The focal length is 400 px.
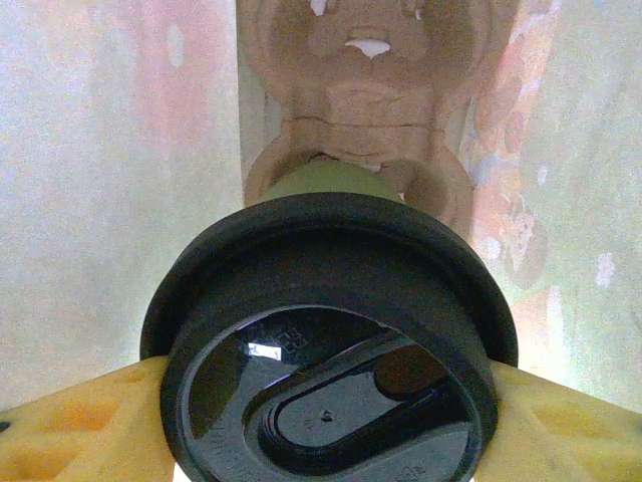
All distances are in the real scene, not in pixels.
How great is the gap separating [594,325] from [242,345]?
0.664 feet

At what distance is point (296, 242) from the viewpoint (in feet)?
0.254

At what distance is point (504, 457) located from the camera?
0.244ft

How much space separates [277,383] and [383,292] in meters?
0.029

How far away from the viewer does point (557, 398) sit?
72 millimetres

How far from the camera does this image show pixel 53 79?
0.209m

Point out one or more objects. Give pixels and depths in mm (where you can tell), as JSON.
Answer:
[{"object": "takeout coffee", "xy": [326, 330], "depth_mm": 74}, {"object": "lid", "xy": [302, 261], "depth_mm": 72}, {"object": "moulded carrier", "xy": [371, 90]}]

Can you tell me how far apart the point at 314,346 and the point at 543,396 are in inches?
1.73

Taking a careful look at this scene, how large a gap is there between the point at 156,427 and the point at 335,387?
0.037m

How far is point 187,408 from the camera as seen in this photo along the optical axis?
7.7cm

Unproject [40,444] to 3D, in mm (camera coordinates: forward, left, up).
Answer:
(59, 42, -31)

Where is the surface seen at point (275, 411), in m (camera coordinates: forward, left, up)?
(0.082, 0.009, -0.035)

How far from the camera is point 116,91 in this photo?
20.6 cm

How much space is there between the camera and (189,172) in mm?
213

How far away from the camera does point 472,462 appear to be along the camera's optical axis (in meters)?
0.079
